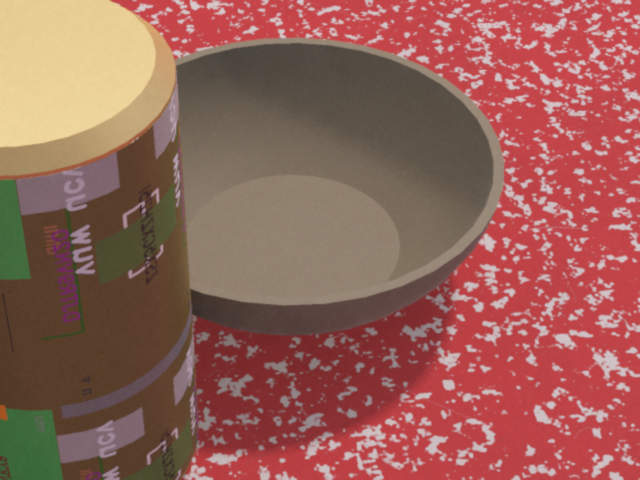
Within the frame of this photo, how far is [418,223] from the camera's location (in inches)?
17.74

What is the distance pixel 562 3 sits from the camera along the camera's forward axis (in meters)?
0.556

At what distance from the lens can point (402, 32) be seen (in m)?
0.541

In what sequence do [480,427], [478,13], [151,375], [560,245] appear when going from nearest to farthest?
[151,375], [480,427], [560,245], [478,13]

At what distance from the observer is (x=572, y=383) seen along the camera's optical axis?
413mm

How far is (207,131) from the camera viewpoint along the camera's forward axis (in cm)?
47.0

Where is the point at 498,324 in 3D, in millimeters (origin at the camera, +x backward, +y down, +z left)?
(-430, 24, -51)

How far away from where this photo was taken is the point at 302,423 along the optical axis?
40.1 cm

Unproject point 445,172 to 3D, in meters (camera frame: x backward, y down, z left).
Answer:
(-0.453, -0.020, -0.038)

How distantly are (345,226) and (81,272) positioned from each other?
15.3 cm

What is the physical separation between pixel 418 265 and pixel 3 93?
0.538ft

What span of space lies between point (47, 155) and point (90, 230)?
21mm

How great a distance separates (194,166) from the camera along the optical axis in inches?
18.33

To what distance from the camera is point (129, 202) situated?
31.0 cm

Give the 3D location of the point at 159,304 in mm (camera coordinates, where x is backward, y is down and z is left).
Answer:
(-336, 14, 36)

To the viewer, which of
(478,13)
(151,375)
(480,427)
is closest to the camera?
(151,375)

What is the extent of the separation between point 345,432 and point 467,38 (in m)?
0.191

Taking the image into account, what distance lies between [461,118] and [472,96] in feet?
0.213

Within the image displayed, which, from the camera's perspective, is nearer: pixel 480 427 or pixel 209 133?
pixel 480 427

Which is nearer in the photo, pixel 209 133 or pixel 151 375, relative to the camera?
pixel 151 375

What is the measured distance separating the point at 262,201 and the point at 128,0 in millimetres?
130

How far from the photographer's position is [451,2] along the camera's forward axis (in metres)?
0.556
